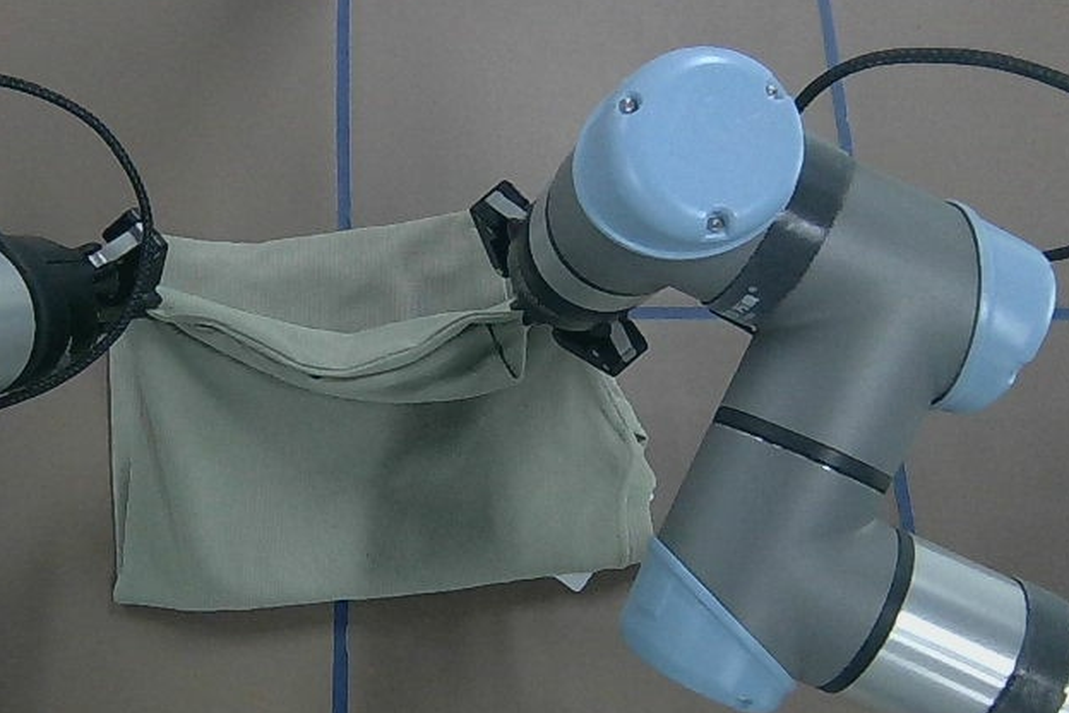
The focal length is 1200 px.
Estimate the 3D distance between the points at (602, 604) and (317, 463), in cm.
21.7
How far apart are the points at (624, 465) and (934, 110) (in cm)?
43.0
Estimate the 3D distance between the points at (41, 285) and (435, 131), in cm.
49.5
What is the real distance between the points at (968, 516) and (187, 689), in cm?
55.9
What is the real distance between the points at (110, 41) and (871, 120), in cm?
62.3
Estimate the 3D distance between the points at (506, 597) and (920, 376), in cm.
39.7
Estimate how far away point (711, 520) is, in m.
0.482
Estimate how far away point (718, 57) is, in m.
0.437
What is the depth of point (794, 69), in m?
0.982
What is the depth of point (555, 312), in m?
0.610
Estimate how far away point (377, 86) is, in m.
0.973
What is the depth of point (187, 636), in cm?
81.4
